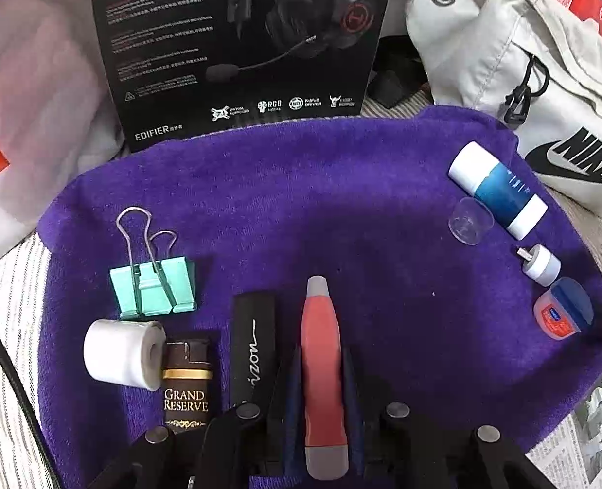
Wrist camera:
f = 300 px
### Report the point-to-point distance between the surface at (x=459, y=119) and the surface at (x=473, y=411).
22.0cm

### How far apart are the surface at (x=420, y=310) and the surface at (x=347, y=203) in real space, point to point?
7.9cm

### what depth is the surface at (x=370, y=173) at
20.0cm

### depth from camera for the surface at (x=473, y=411)
11.3cm

### What's the camera's distance to the surface at (x=420, y=310)?
14.5cm

### Is the surface at (x=459, y=119) less than 10cm out from the lens? (yes/no)
no

### Verify: the surface at (x=347, y=203) has smaller depth from the camera than the surface at (x=285, y=439). (yes/no)
no

### What distance is there between the surface at (x=183, y=341) and the surface at (x=370, y=173)?
15.8cm

